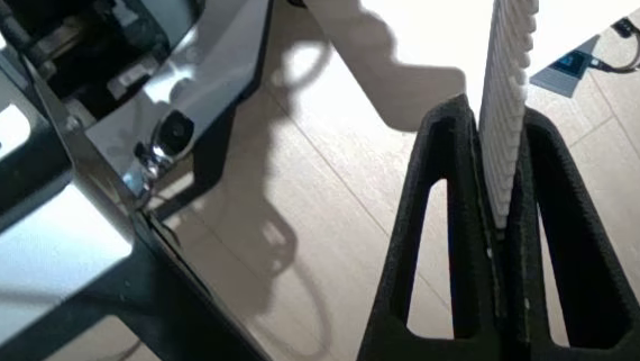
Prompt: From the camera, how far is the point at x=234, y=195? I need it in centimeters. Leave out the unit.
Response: 110.8

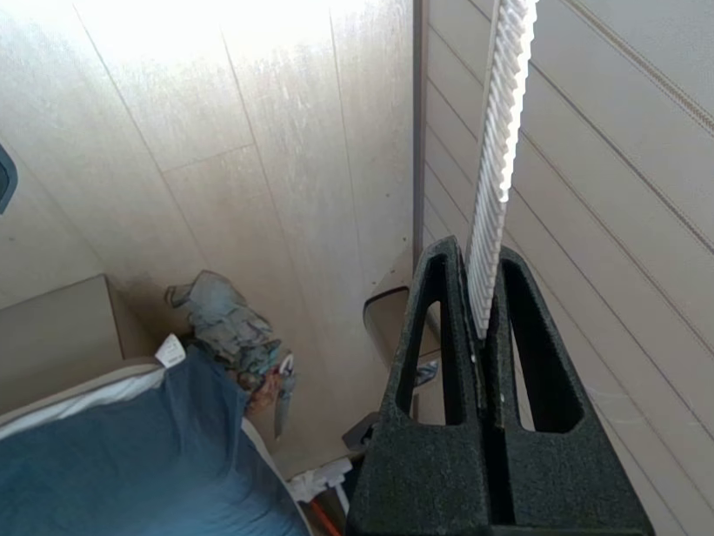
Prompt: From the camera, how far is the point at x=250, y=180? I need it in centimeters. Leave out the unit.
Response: 125.5

